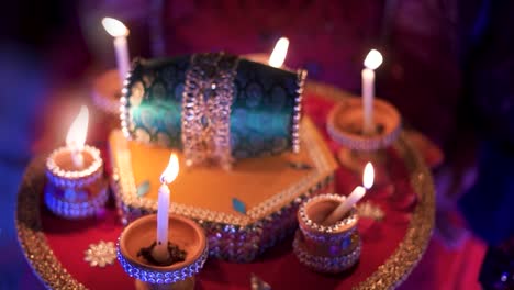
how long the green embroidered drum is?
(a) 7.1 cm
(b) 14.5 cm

b

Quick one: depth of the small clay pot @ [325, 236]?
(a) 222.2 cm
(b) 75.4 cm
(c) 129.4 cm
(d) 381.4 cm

b

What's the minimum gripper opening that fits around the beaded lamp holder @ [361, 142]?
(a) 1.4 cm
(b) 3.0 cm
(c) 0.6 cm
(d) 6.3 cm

d

